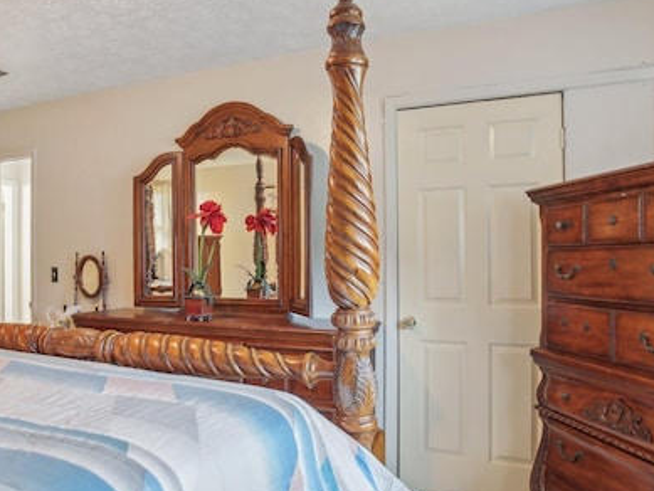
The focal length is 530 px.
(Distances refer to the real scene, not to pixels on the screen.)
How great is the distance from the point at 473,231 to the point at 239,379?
1.67m

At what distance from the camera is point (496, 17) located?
2.71 metres

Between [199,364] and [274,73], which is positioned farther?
[274,73]

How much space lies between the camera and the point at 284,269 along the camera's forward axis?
2974mm

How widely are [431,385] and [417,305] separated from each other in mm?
431

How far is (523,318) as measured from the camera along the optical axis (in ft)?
8.67

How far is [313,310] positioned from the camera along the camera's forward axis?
2974 millimetres

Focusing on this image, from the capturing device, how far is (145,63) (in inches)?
128

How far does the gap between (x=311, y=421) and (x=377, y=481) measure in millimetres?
243

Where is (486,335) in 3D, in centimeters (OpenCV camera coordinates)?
(81, 46, 270)

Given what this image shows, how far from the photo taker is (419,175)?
286 cm

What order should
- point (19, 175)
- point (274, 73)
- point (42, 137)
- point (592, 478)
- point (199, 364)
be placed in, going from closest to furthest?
point (199, 364)
point (592, 478)
point (274, 73)
point (42, 137)
point (19, 175)

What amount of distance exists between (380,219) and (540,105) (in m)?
0.96

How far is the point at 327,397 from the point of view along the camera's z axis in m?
2.34

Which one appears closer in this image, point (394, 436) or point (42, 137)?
point (394, 436)

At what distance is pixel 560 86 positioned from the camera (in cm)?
261

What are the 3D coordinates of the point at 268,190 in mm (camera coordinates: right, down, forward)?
(-347, -314, 3077)

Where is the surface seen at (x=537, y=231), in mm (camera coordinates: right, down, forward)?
(1028, -66, 2646)

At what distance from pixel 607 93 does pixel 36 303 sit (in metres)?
3.99

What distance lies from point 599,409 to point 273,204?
1910mm

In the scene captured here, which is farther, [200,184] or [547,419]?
[200,184]

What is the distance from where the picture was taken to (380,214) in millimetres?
2896

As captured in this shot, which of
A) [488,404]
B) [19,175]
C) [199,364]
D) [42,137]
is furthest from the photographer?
[19,175]
